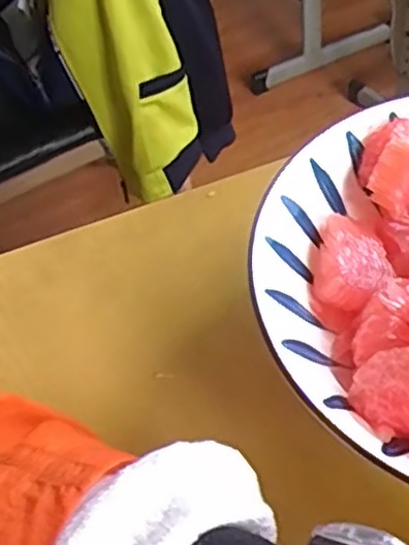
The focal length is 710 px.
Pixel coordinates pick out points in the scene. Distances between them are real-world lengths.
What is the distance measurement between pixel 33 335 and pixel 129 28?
61.8 cm

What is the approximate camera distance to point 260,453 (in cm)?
30.4

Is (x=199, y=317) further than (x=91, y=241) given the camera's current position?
No

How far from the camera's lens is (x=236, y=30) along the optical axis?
1677 mm

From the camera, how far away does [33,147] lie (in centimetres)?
97.6

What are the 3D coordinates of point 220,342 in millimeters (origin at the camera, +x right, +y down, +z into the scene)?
(8, 32, 333)

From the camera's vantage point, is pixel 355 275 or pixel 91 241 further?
pixel 91 241

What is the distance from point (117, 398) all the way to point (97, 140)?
0.742 m

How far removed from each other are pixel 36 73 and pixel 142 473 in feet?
2.616

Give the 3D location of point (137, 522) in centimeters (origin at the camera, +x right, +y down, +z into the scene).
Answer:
(-1.8, 7.0, 20.7)

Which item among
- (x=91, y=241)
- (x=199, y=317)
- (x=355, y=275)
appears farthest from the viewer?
(x=91, y=241)

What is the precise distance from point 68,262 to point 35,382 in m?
0.069

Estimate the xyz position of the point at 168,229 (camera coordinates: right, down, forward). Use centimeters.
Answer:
(-1.8, -2.3, 37.9)

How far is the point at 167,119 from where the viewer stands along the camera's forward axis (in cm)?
98.2

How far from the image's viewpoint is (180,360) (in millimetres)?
330

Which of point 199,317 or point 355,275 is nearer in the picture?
point 355,275

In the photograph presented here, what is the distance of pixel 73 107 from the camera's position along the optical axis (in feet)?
3.117

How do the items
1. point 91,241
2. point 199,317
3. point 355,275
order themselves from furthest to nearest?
point 91,241, point 199,317, point 355,275

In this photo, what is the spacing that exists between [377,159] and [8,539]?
0.692 ft

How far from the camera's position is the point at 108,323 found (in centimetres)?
34.6

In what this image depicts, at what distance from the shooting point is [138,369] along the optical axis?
0.329m

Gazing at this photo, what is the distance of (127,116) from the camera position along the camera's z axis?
946 millimetres

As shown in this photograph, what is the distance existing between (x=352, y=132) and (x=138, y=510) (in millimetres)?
197
